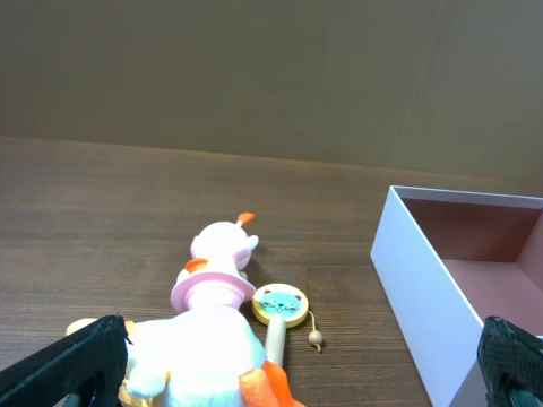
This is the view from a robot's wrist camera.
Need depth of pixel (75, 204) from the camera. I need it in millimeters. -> roughly 454 mm
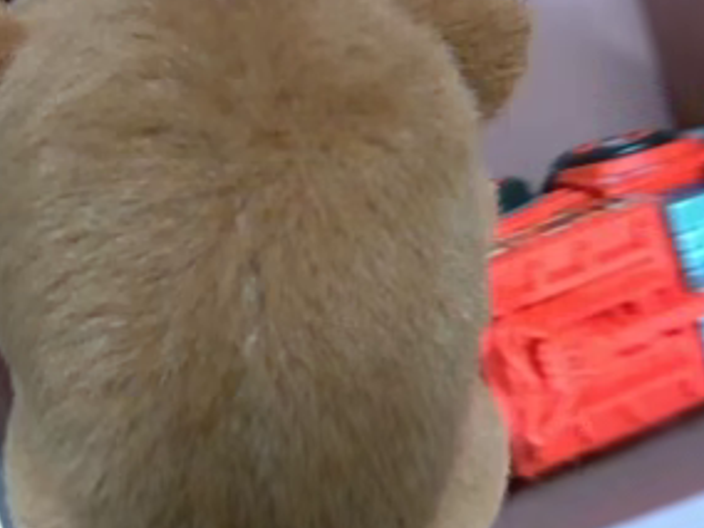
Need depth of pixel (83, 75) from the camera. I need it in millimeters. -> roughly 73 mm
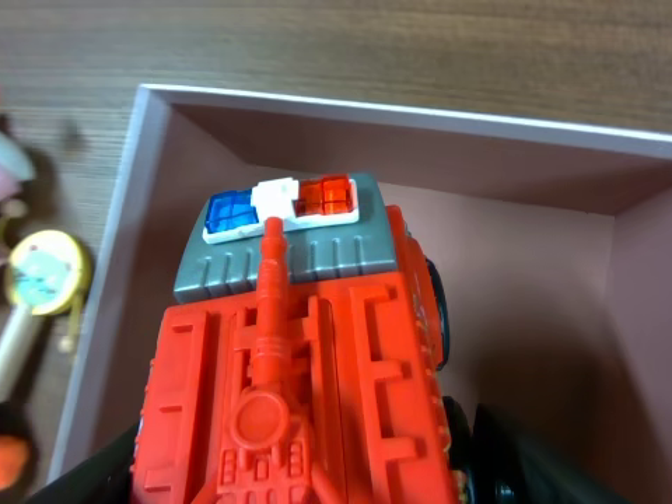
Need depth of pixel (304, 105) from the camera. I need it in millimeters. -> roughly 152 mm
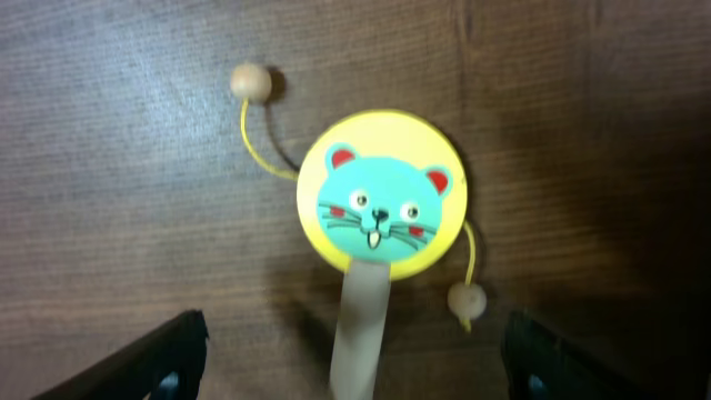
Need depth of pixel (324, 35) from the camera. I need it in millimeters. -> roughly 110 mm
